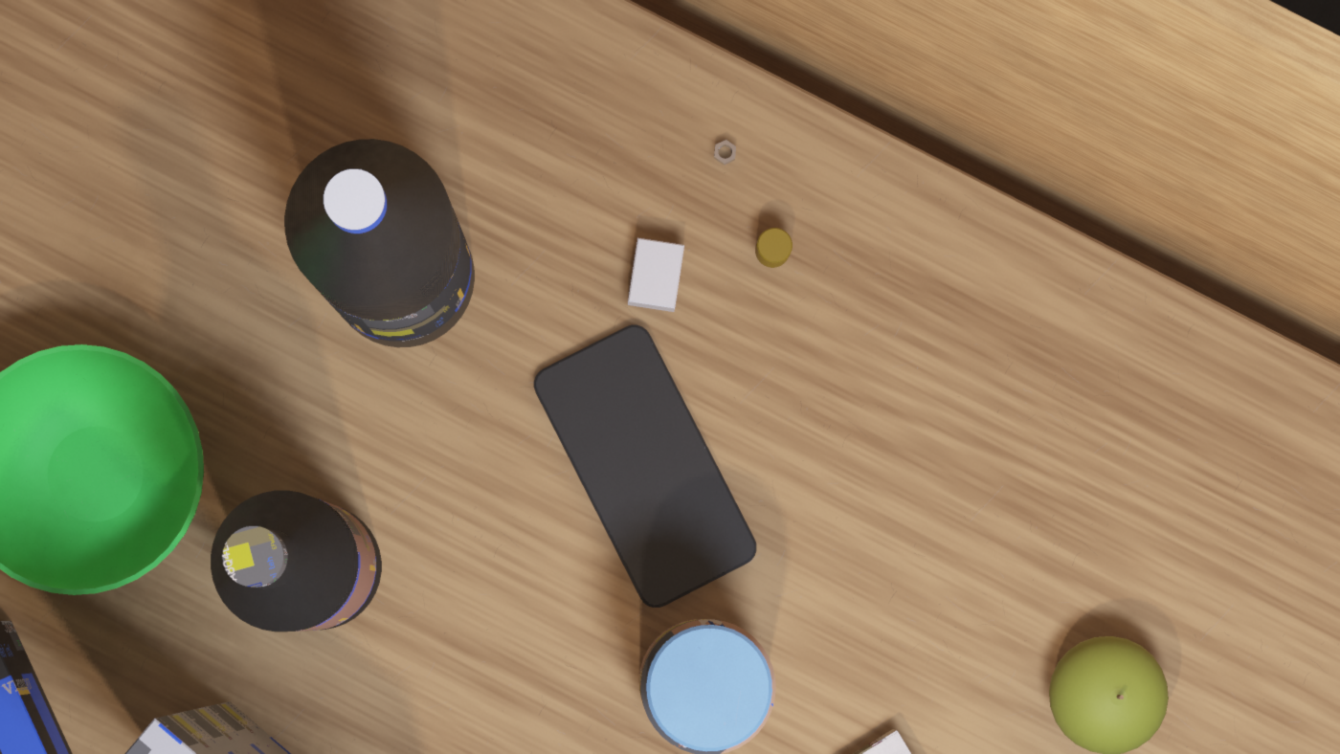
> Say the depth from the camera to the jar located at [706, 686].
1.51 m.
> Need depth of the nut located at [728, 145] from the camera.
1.68 m.
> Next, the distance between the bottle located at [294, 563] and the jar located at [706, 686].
0.25 m.
